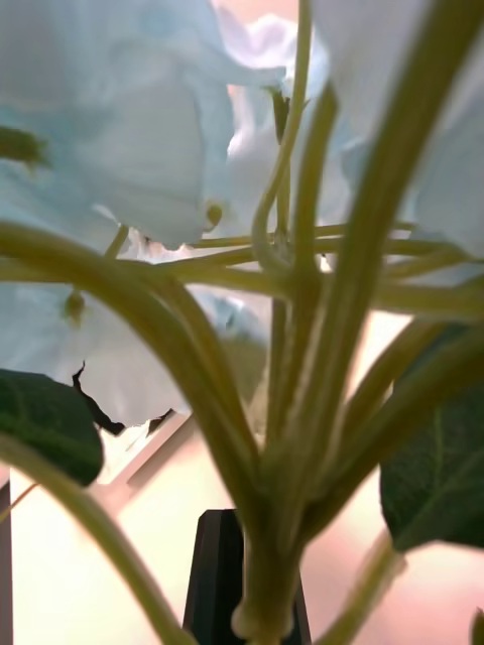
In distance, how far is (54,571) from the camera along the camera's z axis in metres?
0.555

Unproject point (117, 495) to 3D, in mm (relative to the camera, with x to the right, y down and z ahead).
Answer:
(-179, 258, 592)

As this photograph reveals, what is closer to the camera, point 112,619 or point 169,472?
point 112,619

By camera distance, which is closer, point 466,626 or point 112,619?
point 466,626

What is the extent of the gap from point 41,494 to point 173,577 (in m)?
0.390

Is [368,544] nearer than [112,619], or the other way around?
[368,544]

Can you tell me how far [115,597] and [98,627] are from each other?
0.033 m

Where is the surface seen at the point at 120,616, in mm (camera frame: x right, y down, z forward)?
(-132, 333, 445)

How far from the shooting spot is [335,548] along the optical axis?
14.44 inches

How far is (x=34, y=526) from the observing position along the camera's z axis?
654 mm

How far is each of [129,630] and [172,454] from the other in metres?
0.214

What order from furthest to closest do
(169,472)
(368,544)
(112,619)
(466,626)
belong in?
(169,472), (112,619), (368,544), (466,626)

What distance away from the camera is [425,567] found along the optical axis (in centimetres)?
31.6

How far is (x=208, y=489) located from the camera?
1.649 feet

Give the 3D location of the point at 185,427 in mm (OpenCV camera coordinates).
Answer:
(-80, 161, 612)

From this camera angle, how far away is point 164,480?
55.7cm

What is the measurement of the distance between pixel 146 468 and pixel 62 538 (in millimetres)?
167

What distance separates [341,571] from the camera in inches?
13.78

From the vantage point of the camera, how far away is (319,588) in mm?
350

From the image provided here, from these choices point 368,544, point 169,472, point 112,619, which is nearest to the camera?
point 368,544

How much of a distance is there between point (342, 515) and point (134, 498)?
314mm

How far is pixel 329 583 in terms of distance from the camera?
34.9 centimetres

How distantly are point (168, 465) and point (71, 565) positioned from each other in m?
0.188
